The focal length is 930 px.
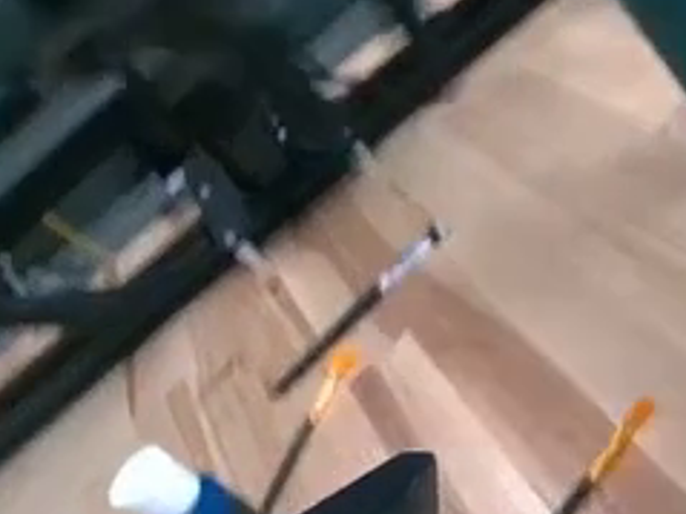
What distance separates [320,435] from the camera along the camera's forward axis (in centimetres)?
50.5

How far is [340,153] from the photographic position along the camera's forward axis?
2.362ft

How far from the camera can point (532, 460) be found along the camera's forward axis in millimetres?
389

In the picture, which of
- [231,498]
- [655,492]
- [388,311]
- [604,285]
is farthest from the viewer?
[388,311]

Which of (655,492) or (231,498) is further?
(231,498)

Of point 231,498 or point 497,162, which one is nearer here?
point 231,498

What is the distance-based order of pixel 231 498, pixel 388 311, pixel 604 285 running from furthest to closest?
pixel 388 311
pixel 604 285
pixel 231 498

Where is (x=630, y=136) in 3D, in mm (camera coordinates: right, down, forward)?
(162, -70, 512)

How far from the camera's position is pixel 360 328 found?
0.552 metres

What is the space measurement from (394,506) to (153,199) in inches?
33.26

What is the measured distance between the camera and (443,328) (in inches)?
19.67

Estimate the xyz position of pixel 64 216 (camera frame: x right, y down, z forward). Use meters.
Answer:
(-0.284, -0.040, 1.092)

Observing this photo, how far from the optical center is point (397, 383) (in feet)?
1.612

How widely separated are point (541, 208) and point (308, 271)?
7.29 inches

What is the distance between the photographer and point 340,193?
69.8cm

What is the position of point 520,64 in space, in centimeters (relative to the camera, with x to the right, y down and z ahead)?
(12.7, -13.8, 66.2)

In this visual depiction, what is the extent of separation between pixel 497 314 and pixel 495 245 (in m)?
0.059

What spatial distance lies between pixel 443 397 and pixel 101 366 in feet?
1.149

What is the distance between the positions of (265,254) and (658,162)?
0.318 meters

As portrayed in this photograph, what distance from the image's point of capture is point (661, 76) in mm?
535

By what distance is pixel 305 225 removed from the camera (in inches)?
27.43

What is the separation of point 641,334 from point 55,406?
0.480 meters
